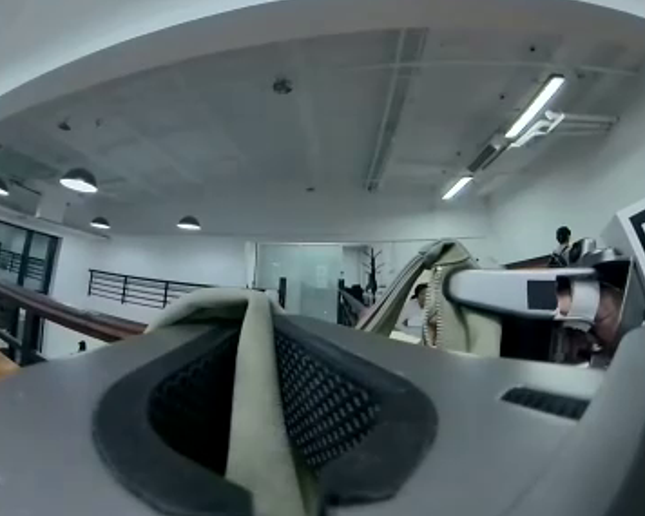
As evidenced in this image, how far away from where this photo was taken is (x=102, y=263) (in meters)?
5.955

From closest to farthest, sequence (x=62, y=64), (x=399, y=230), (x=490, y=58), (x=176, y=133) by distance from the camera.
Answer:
1. (x=62, y=64)
2. (x=490, y=58)
3. (x=176, y=133)
4. (x=399, y=230)

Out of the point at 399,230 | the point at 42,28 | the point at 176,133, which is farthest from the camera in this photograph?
the point at 399,230

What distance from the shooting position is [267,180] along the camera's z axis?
5.336 metres

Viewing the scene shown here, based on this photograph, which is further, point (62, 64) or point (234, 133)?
point (234, 133)

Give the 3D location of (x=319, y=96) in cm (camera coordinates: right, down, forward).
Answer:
(3.3, -202.5, 308.5)

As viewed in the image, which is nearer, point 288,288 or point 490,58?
point 490,58

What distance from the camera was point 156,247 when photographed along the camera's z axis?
6.069m

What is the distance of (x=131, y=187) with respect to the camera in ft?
16.455

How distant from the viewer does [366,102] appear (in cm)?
324.2

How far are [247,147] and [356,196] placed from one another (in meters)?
2.845

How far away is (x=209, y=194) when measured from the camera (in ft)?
19.015

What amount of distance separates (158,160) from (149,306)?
12.855 feet

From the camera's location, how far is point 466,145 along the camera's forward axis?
4367mm

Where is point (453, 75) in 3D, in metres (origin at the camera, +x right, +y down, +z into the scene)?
(1.712, -2.072, 2.765)

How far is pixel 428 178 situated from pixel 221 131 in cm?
425.1

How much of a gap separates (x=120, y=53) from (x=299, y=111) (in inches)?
111.36

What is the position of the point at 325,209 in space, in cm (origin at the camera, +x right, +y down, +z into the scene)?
(7.7, -108.9, 617.8)

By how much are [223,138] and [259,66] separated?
1625mm

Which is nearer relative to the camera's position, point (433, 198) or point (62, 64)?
point (62, 64)

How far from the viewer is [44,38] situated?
2.818ft

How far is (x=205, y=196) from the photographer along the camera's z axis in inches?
229.25

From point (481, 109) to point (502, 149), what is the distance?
64.4 cm
